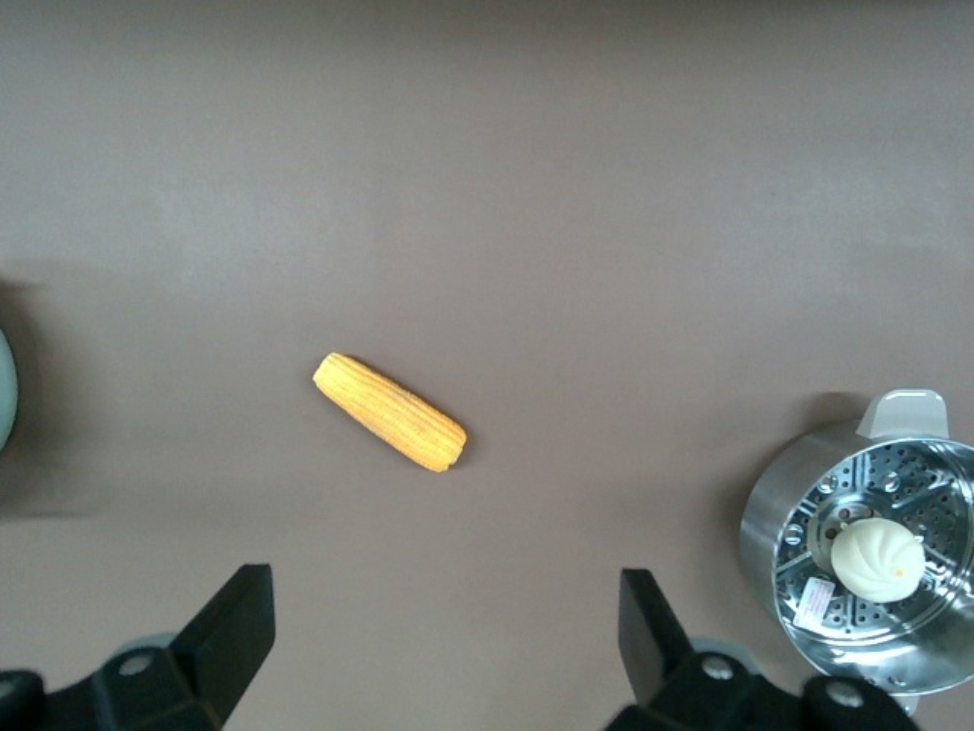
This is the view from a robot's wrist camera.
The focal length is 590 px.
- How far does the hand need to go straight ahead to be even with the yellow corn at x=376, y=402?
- 380 millimetres
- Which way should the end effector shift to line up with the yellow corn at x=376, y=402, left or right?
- left
